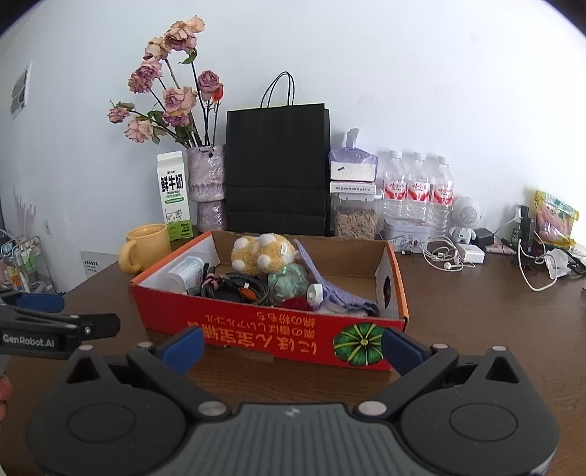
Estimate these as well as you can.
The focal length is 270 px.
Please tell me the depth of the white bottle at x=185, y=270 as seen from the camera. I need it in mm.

around 357 millimeters

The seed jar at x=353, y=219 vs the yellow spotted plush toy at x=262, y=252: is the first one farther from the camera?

yes

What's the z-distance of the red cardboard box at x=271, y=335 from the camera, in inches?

around 10.9 inches

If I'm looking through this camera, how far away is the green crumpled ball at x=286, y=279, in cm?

around 36.9 centimeters

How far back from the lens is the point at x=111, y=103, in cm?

around 73.2 centimeters

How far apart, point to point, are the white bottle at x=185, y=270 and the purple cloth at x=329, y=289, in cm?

around 19.6 centimeters

